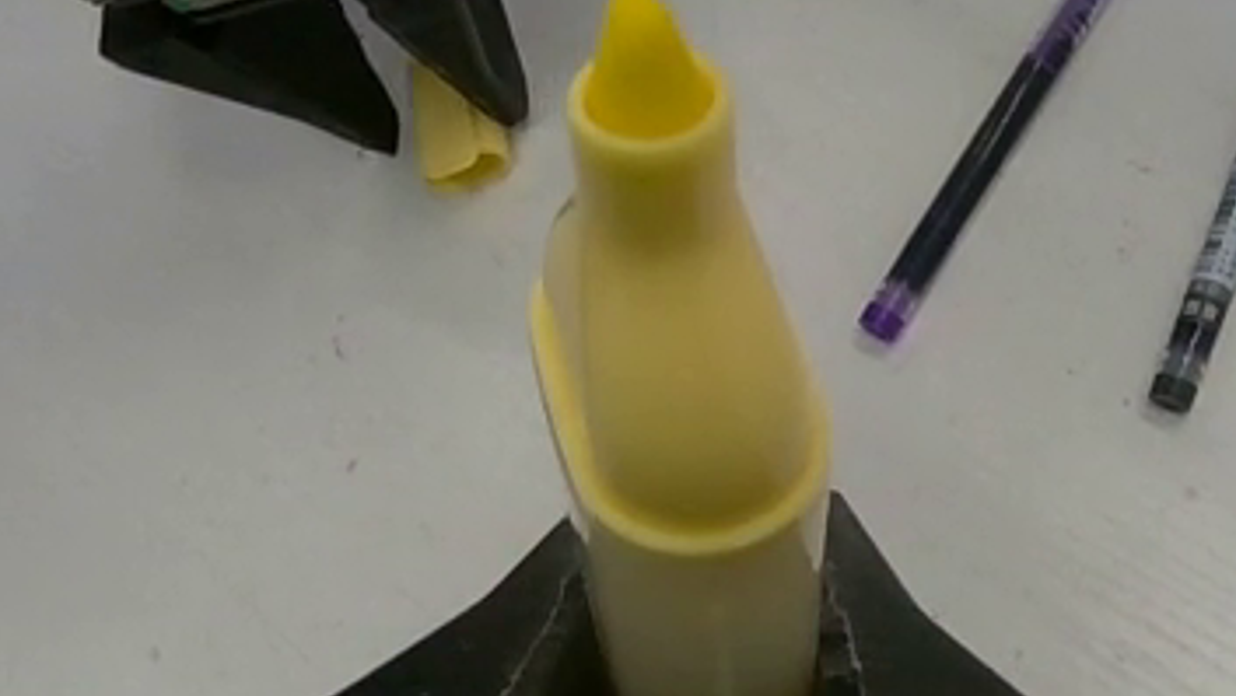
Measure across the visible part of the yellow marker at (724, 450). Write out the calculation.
Physical size ≈ 1.5 cm
Opposite edges: (571, 486), (823, 428)
Size in pixels = √((823 − 571)² + (486 − 428)²) = 259 px
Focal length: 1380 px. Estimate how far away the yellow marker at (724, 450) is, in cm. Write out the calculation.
Distance from the camera = focal length × physical size ÷ size in pixels = 1380 × 1.5 ÷ 259 = 8.0 cm
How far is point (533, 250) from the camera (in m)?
0.349
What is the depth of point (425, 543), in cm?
32.7
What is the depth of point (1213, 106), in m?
0.318
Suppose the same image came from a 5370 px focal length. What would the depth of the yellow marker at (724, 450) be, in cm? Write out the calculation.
Distance from the camera = focal length × physical size ÷ size in pixels = 5370 × 1.5 ÷ 259 = 31.1 cm
